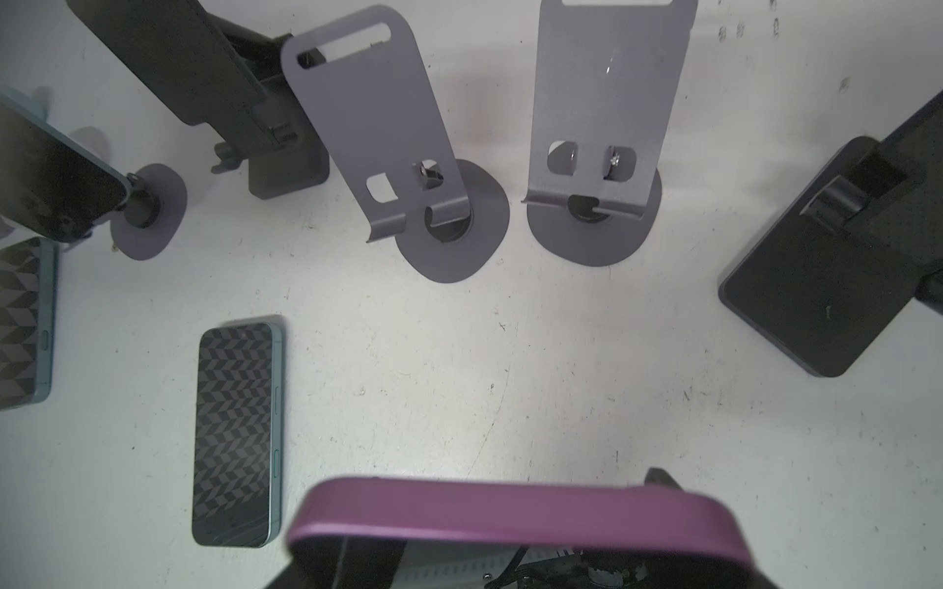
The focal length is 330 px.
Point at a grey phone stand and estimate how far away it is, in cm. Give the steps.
Pixel: (610, 52)
Endpoints: (532, 124), (664, 134)
Size in the image = sqrt((664 - 532)^2 + (134 - 124)^2) = 132 px
True size ≈ 5.4 cm
Distance from the camera = focal length * true size / size in the image = 330 * 5.4 / 132 = 13.5 cm
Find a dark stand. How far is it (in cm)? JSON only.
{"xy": [208, 66], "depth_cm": 19.6}
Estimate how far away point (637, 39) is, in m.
0.119
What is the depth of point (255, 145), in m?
0.235
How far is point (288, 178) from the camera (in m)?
0.262
